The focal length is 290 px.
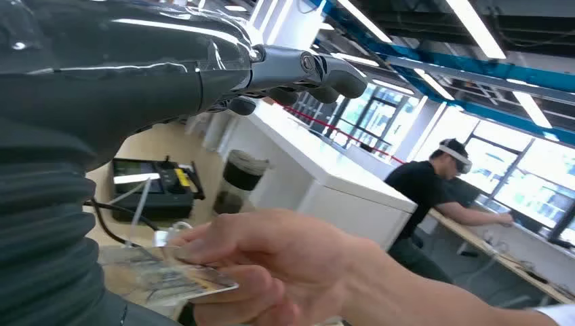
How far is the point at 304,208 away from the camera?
342mm

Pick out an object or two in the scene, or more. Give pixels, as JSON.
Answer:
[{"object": "ID card", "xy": [177, 277]}]
